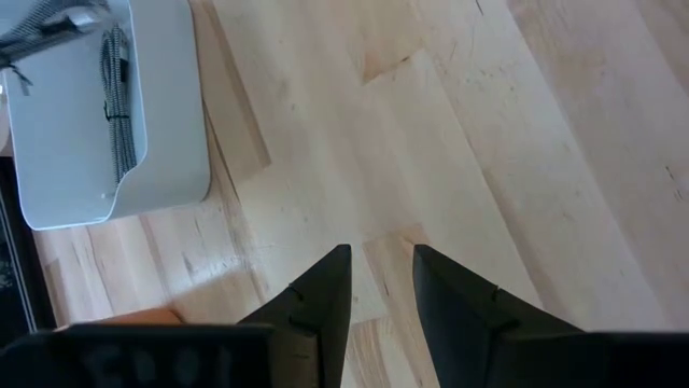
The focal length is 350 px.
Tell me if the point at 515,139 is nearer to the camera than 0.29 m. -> Yes
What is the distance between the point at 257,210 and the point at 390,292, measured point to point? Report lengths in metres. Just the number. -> 0.118
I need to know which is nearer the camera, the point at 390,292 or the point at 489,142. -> point at 489,142
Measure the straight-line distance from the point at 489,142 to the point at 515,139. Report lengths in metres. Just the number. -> 0.013
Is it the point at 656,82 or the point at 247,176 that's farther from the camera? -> point at 247,176
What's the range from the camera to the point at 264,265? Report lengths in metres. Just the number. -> 0.270
